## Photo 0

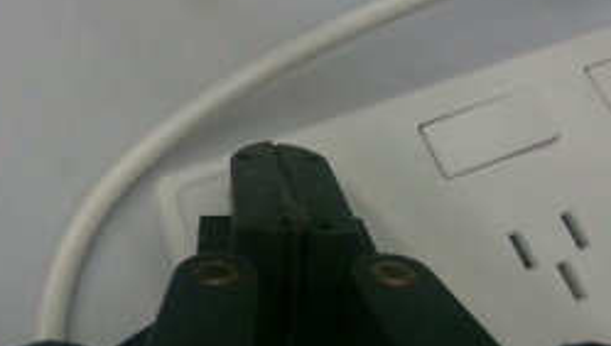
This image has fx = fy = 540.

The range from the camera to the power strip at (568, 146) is 13.1 centimetres.
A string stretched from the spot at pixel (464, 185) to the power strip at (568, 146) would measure 2.6 centimetres.
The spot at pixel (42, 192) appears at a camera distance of 13.7 centimetres.
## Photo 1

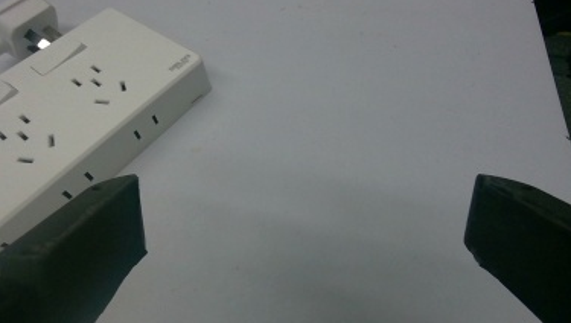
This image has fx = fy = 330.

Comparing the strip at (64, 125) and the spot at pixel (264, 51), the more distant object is the spot at pixel (264, 51).
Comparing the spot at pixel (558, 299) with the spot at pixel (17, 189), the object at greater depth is the spot at pixel (17, 189).
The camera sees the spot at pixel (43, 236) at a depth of 5.9 centimetres.
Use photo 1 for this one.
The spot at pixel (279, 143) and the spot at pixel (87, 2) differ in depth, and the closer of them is the spot at pixel (279, 143).
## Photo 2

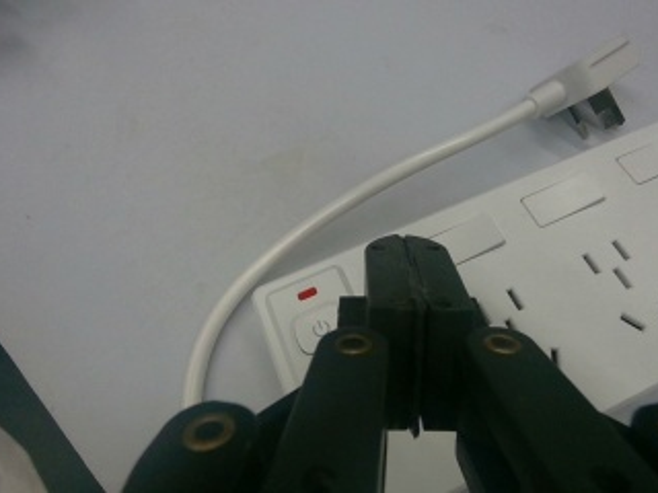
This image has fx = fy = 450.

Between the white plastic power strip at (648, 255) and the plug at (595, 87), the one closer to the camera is the white plastic power strip.
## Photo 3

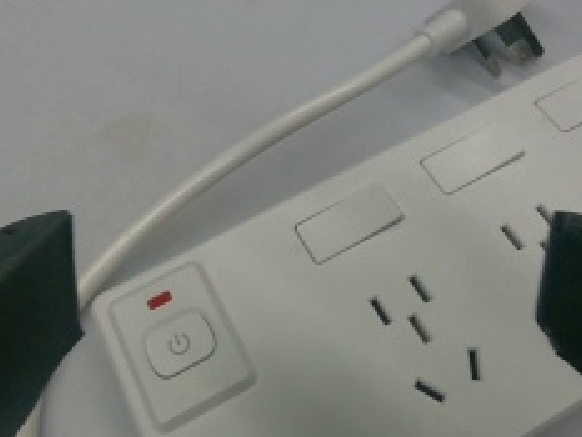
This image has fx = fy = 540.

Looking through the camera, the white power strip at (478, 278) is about 15.4 centimetres away.
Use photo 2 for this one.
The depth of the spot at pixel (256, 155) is 22.2 centimetres.
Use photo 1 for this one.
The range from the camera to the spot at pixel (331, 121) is 19.3 centimetres.
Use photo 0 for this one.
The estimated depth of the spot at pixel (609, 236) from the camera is 12.5 centimetres.
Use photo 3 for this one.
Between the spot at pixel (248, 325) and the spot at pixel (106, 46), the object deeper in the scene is the spot at pixel (106, 46).
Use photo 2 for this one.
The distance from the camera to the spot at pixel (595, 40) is 23.0 centimetres.
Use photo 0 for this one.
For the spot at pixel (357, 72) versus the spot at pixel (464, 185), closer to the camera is the spot at pixel (464, 185).
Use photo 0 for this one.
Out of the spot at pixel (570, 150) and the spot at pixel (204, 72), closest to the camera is the spot at pixel (570, 150).
